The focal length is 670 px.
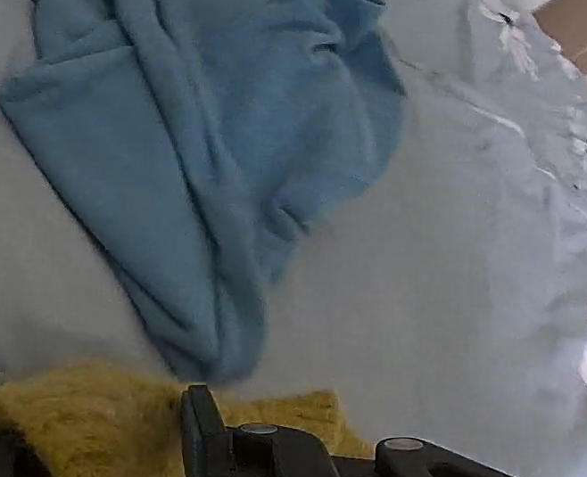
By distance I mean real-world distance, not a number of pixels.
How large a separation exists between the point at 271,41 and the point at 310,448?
285mm

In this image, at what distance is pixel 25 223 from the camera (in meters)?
0.235

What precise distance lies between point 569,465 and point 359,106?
1.183 feet

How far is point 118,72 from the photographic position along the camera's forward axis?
0.962 ft

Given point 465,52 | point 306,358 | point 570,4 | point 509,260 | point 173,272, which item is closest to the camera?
point 173,272

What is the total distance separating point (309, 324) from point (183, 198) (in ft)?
0.310

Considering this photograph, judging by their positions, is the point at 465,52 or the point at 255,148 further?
the point at 465,52

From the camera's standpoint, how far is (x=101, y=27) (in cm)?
29.9

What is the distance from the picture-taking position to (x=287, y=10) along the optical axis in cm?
36.1

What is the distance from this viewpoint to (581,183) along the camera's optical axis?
3.219 ft

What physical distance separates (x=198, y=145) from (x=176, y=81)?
0.035m

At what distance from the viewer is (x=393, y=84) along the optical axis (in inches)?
15.43

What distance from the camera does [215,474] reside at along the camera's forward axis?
0.100m

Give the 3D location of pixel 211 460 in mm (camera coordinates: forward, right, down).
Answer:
(103, -12, 36)

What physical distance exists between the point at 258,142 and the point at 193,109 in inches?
1.42

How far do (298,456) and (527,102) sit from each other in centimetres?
93.1

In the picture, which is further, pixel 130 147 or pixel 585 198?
pixel 585 198

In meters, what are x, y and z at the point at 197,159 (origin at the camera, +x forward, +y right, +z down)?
(0.300, -0.043, -0.036)

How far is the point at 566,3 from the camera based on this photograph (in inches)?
111.82

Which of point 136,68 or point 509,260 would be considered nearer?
point 136,68

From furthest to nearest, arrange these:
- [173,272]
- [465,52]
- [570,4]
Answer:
[570,4]
[465,52]
[173,272]

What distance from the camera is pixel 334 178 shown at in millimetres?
335

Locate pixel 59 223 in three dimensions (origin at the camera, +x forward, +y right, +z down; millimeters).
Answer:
(246, -91, -6)
